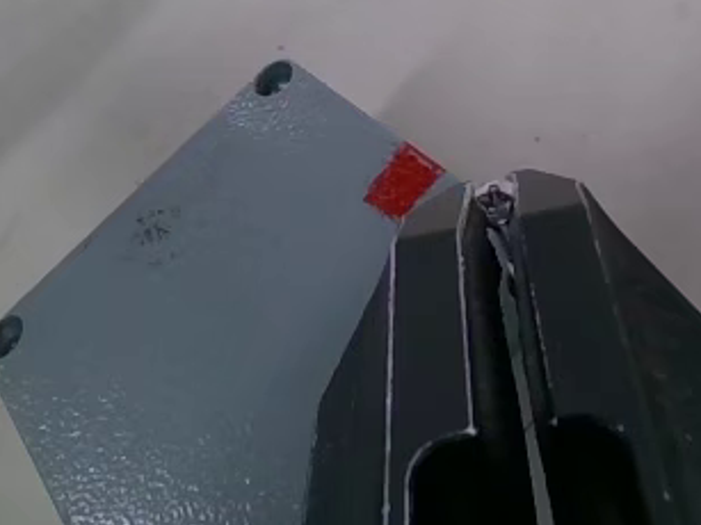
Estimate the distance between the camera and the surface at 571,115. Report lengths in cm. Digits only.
16.5
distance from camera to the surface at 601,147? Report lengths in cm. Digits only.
15.9
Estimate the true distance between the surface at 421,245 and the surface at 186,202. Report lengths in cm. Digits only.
4.5
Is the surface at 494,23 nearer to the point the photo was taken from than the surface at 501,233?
no
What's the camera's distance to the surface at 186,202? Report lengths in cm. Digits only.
13.0
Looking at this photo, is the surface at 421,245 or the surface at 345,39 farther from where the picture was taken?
surface at 345,39
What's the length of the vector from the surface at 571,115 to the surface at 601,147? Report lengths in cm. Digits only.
1.0
